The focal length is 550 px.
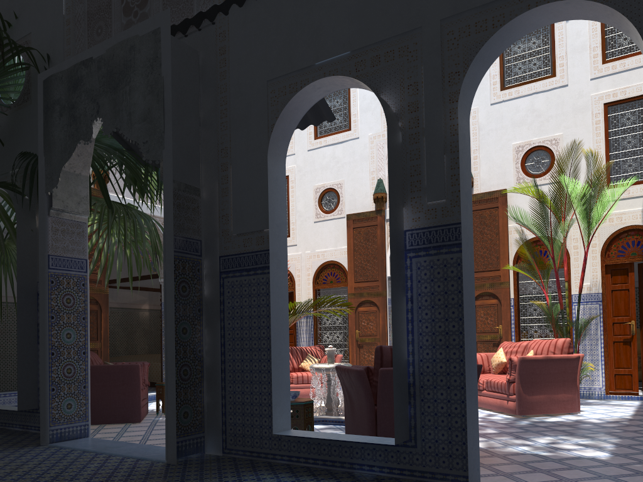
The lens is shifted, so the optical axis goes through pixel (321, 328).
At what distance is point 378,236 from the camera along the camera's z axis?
25.0ft

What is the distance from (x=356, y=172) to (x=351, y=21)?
17.6 ft

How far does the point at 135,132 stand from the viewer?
3034mm

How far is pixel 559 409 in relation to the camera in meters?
4.93

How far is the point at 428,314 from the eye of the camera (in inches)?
94.2

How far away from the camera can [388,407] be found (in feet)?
10.4

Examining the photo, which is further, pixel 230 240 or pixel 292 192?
pixel 292 192

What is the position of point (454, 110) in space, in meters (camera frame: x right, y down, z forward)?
(0.57, -0.93, 2.34)

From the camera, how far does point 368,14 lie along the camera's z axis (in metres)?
2.56

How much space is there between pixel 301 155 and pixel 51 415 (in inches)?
239

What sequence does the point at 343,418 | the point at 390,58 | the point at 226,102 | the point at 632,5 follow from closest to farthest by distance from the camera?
the point at 632,5
the point at 390,58
the point at 226,102
the point at 343,418

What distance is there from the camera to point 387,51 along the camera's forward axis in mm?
2517

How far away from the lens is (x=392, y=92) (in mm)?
2499

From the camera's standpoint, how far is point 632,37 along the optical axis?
196 centimetres

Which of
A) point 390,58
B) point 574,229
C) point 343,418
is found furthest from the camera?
point 574,229

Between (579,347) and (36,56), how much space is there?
19.6 ft

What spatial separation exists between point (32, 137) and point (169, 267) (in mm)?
2148

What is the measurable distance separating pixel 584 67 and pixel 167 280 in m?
5.81

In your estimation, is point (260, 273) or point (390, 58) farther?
point (260, 273)

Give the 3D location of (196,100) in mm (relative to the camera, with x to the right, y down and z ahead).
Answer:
(-713, -1301, 3148)

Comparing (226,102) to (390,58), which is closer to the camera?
(390,58)

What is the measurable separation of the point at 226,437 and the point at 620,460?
222 centimetres

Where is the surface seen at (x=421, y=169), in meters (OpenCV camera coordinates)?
(0.44, -0.70, 2.42)
